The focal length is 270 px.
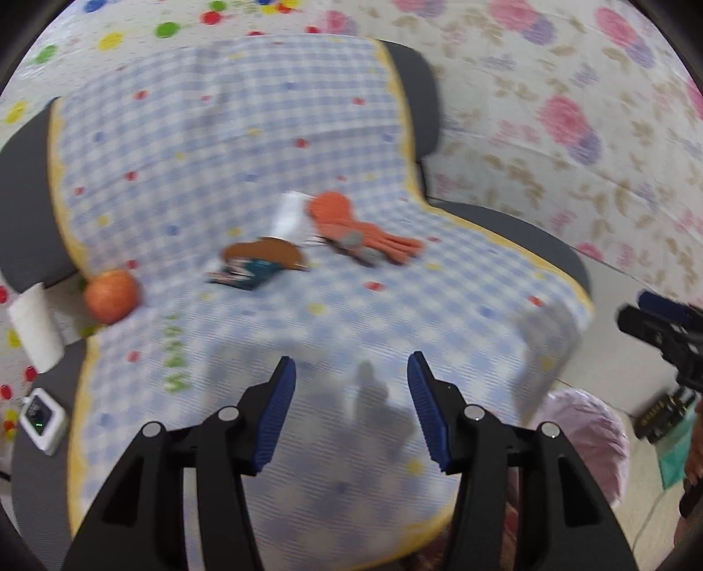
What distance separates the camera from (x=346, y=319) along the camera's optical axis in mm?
222

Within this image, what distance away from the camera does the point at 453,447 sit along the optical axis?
0.215ft

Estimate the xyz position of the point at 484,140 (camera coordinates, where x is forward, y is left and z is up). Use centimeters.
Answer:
(48.5, -30.4, 35.3)

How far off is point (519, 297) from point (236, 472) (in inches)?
11.48

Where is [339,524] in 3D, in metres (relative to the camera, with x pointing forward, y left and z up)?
(0.111, 0.006, -0.126)

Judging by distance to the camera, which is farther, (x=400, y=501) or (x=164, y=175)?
(x=164, y=175)

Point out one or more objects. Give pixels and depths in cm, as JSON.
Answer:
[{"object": "checked cloth", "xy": [246, 145], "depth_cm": 31.3}]

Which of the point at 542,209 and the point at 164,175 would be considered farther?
the point at 542,209

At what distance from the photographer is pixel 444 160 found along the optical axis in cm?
57.9

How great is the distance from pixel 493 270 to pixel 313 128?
1.061 ft

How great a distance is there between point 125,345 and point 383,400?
278 mm

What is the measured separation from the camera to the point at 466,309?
237mm

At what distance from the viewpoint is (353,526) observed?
4.43 inches

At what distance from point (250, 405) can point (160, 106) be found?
0.37 metres

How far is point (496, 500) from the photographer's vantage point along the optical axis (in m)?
0.04

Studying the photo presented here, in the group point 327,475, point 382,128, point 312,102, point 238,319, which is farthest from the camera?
point 382,128

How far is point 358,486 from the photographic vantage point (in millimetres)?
127

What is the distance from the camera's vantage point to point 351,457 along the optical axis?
13.7 cm
